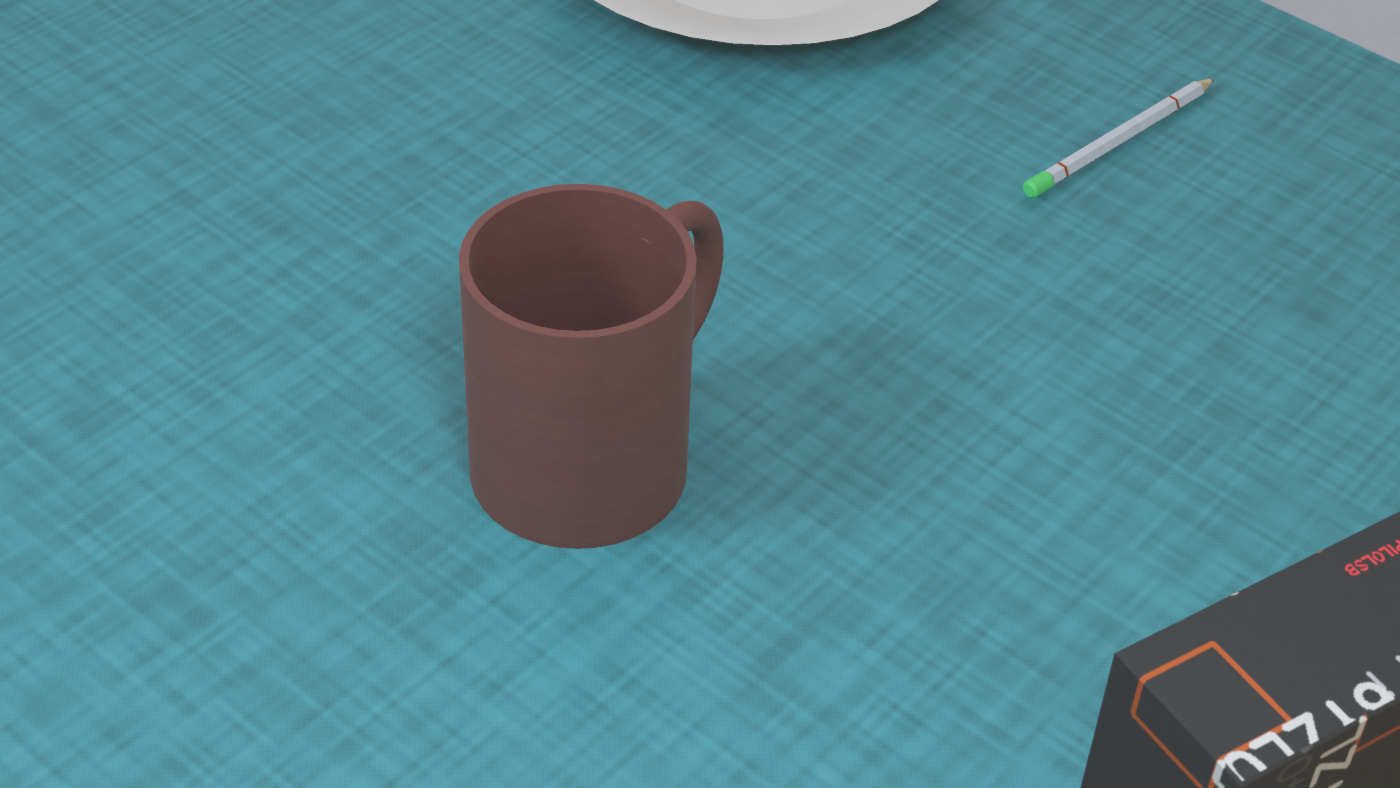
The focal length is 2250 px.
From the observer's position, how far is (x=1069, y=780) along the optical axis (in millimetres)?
673

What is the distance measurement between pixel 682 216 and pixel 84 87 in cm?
30.4

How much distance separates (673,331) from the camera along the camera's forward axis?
2.259ft

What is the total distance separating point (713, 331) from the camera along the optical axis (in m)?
0.81

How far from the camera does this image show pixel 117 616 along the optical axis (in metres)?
0.71

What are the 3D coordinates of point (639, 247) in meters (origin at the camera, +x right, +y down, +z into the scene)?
(-0.020, -0.047, 0.729)

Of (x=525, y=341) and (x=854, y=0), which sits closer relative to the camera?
(x=525, y=341)

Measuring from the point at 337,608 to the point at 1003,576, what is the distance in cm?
21.4

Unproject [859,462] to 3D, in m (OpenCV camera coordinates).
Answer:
(0.054, 0.023, 0.766)

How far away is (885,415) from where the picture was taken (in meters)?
0.78

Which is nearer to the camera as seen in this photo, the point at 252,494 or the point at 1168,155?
the point at 252,494

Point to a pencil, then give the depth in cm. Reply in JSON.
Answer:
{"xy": [1114, 138], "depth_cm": 89.3}

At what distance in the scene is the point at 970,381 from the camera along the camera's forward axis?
798 millimetres

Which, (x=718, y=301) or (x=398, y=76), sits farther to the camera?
(x=398, y=76)

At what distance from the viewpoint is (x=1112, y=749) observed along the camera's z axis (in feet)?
1.62

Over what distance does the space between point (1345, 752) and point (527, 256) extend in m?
0.34

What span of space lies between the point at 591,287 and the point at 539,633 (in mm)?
119

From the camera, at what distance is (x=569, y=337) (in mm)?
669
